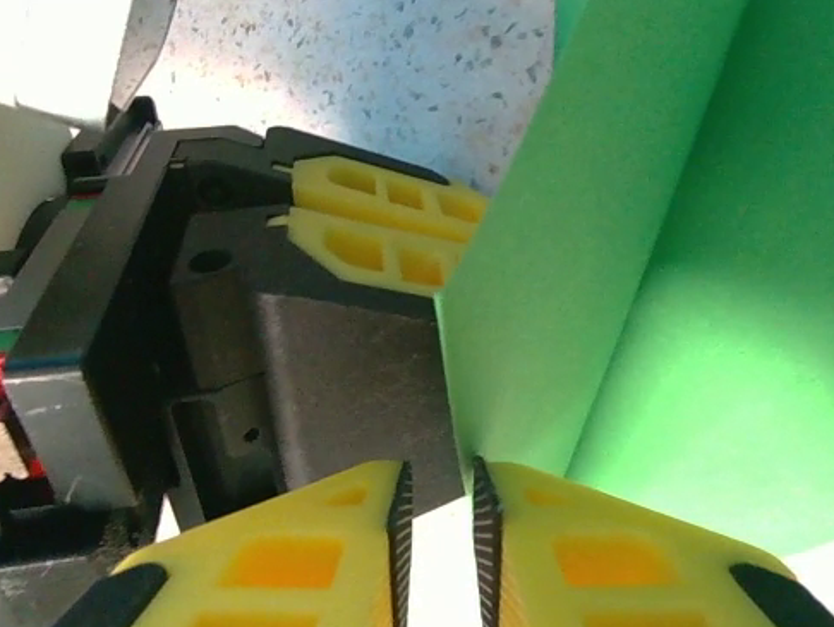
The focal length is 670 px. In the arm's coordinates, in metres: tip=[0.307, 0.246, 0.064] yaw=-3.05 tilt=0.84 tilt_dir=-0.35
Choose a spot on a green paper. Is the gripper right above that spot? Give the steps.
Green paper: pixel (786, 404)
Going straight down, the gripper lands at: (646, 391)
Error right in the picture: about 0.026 m
Error up in the picture: about 0.004 m
Picture right, in the arm's axes = (cos(yaw), sin(yaw)) = (cos(-3.05), sin(-3.05)) = (-0.996, -0.091)
Picture up, in the arm's axes = (-sin(yaw), cos(yaw)) = (0.091, -0.996)
Move = error right * picture right + error up * picture up = 0.026 * (-0.996, -0.091) + 0.004 * (0.091, -0.996) = (-0.026, -0.006) m
Target = tip + move = (0.307, 0.246) + (-0.026, -0.006) = (0.281, 0.240) m
Length of the move = sqrt((-0.026)^2 + (-0.006)^2) = 0.027 m
Lined up (within 0.02 m)? 0.027 >= 0.02, so no
